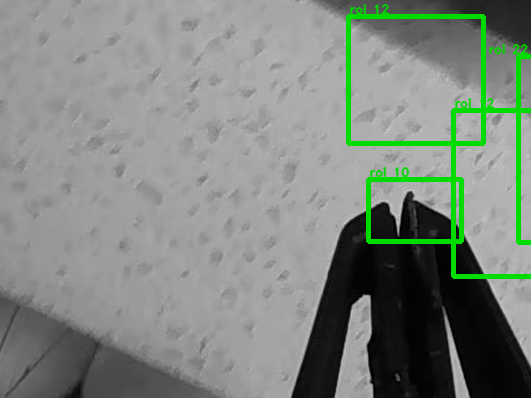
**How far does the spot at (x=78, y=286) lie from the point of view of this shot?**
213mm

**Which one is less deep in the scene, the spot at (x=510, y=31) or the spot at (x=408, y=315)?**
the spot at (x=408, y=315)

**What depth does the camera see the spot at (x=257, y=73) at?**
196mm

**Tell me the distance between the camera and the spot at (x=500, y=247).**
199mm

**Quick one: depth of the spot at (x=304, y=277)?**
206mm

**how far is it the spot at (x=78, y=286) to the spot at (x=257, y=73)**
74mm

